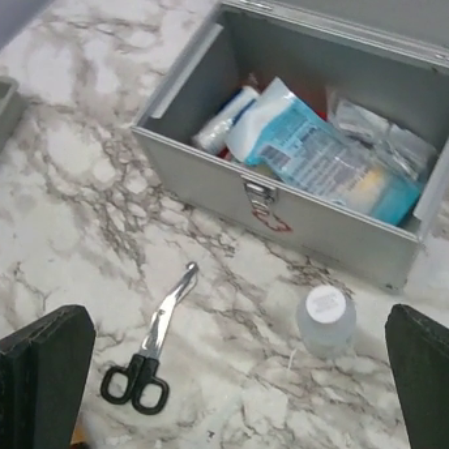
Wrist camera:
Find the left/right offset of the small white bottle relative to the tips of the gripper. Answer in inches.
Right by 2.2in
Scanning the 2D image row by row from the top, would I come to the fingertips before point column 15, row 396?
Yes
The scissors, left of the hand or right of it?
Left
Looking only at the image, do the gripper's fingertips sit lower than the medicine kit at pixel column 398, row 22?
Yes
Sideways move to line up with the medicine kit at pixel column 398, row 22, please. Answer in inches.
Right by 5.2in
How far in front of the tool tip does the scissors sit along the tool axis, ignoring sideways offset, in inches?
Approx. 5.2in
